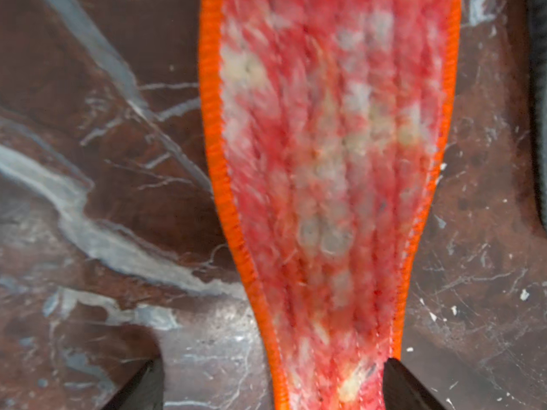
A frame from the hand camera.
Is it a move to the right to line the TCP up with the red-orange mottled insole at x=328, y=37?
Yes
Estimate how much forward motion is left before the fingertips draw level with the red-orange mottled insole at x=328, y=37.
About 2.0 cm.
